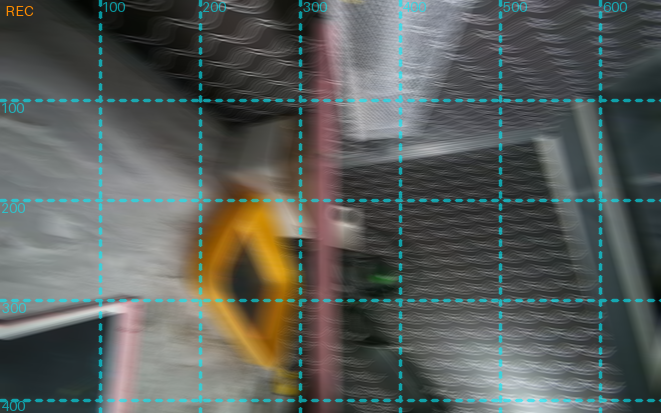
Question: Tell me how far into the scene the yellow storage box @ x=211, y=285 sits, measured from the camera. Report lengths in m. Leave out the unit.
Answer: 0.382

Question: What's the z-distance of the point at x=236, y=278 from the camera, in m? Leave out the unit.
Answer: 0.524

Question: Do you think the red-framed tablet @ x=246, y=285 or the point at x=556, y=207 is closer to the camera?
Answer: red-framed tablet @ x=246, y=285

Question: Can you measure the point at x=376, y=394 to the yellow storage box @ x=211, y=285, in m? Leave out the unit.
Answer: 0.621

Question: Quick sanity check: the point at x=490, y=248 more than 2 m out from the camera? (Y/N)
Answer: N

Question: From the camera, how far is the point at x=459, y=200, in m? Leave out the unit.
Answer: 0.806

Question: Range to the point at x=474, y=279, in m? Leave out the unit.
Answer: 0.761

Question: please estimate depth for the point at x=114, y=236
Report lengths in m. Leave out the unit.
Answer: 0.278

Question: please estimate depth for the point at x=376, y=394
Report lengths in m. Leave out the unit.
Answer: 0.713

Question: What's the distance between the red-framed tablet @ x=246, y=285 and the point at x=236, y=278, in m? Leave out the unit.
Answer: 0.049

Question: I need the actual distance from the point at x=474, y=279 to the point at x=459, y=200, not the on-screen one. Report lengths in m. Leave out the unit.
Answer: 0.247

